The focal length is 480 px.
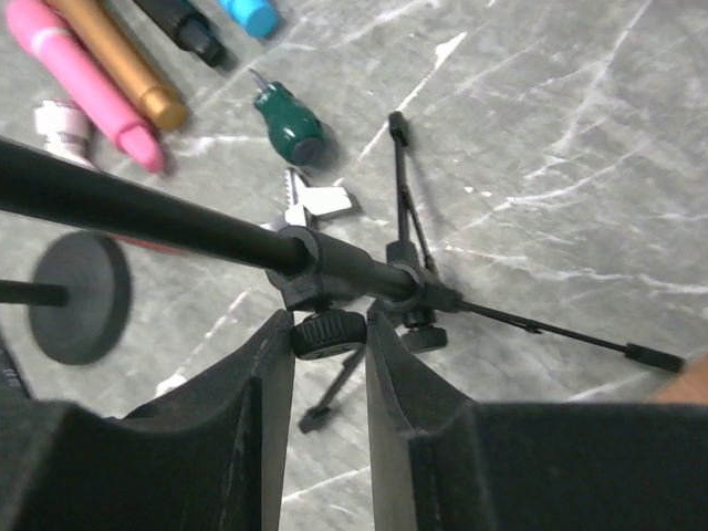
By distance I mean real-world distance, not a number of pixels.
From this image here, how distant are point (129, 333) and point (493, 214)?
0.283 meters

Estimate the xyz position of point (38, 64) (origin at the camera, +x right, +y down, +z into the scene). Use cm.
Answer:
(-31.4, -19.9, 46.7)

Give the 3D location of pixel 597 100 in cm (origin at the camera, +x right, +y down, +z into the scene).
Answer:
(13.0, -8.8, 25.6)

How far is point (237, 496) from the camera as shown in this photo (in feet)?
0.245

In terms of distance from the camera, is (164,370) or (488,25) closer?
(488,25)

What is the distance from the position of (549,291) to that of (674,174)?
0.272ft

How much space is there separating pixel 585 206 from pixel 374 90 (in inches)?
5.85

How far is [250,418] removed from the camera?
0.083 meters

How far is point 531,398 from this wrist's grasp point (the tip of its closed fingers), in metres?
0.151

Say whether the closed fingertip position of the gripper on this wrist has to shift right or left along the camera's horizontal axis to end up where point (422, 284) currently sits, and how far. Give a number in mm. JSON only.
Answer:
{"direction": "right", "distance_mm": 37}

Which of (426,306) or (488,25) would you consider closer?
(426,306)

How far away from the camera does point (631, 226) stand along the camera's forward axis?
0.242m

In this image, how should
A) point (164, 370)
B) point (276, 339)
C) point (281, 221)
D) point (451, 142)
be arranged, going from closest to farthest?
point (276, 339) → point (451, 142) → point (281, 221) → point (164, 370)

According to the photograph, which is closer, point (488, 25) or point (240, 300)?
point (488, 25)

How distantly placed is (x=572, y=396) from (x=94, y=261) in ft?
1.139

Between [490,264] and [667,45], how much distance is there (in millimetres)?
143

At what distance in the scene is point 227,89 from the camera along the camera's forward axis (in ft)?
1.186

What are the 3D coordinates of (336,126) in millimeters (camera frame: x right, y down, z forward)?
(-12, -92, 319)

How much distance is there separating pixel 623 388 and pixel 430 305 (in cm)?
10.7

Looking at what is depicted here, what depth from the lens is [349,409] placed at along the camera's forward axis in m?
0.289

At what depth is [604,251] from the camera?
0.245 m

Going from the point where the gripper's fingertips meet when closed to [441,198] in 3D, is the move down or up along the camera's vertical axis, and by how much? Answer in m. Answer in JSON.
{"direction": "up", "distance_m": 0.057}

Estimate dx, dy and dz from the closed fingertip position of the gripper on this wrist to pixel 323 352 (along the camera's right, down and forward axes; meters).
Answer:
(-0.001, 0.006, -0.016)

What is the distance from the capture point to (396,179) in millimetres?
297

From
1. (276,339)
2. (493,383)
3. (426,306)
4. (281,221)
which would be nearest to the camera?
(276,339)

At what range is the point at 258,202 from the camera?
0.336 metres

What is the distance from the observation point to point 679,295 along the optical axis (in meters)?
0.230
